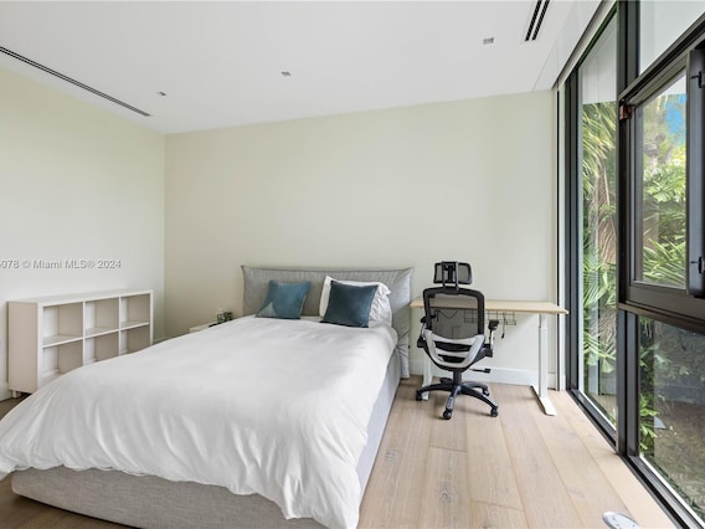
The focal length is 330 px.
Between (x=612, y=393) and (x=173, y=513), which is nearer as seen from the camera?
(x=173, y=513)

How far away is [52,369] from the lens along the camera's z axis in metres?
3.15

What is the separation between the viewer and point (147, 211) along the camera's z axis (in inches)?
158

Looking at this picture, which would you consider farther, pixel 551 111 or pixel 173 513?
pixel 551 111

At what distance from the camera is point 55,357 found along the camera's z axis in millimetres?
3182

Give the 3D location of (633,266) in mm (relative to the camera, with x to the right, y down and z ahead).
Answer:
(1549, 10, 1799)

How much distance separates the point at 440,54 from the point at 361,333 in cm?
218

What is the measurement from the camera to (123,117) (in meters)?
3.71

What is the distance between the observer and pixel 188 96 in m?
3.18

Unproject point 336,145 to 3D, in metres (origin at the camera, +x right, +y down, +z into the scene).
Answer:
(-0.16, -1.26, 3.55)

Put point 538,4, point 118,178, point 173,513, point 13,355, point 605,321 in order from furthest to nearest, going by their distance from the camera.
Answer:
point 118,178 > point 13,355 > point 605,321 > point 538,4 > point 173,513

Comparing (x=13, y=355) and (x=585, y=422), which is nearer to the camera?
(x=585, y=422)

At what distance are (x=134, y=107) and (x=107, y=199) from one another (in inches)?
39.3

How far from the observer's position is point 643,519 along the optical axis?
1.45 meters

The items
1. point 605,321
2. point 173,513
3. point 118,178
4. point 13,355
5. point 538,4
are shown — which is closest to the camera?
point 173,513

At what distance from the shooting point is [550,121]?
3.01m

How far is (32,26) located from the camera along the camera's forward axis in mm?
2217

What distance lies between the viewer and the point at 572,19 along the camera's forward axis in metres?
2.11

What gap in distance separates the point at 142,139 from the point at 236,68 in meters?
1.97

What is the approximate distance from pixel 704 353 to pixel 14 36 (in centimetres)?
436

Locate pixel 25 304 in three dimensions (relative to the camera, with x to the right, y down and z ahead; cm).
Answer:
(-265, 33, 275)

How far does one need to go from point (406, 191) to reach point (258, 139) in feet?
5.98

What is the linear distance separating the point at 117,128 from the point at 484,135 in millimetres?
3859
